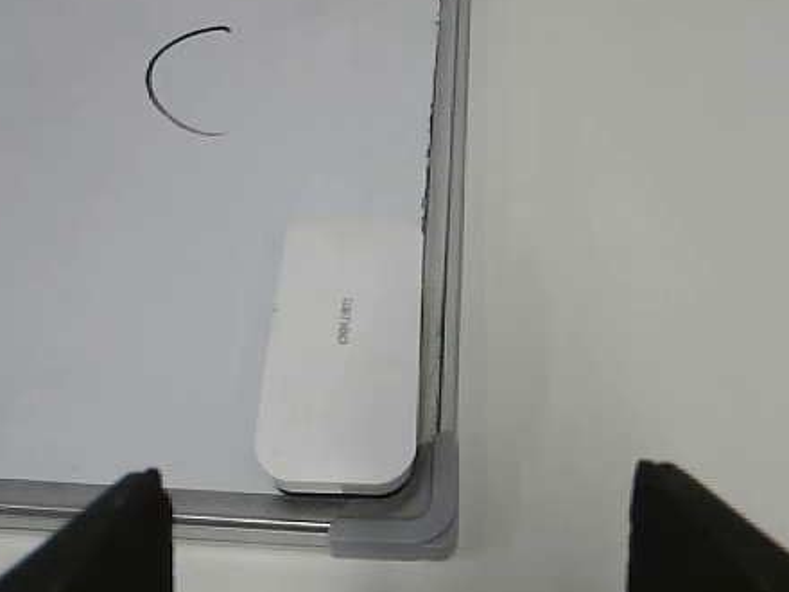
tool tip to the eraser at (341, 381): 22.5 cm
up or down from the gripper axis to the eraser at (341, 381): down
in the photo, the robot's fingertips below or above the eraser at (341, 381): below
